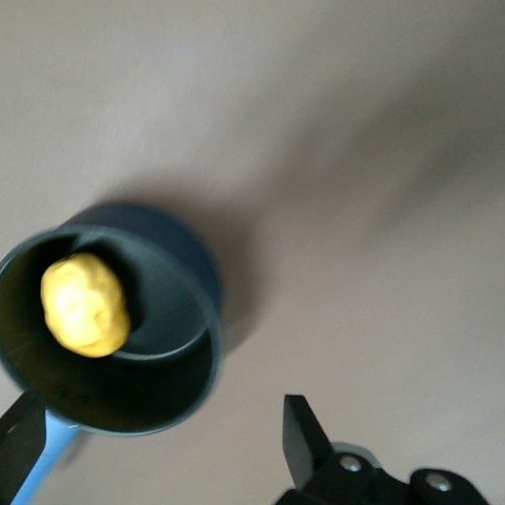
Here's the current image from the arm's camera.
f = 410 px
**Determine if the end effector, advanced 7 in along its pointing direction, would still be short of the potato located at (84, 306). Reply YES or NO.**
NO

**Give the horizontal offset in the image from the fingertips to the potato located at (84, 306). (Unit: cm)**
6.8 cm to the left

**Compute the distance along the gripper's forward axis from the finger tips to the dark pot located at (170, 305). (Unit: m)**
0.192 m

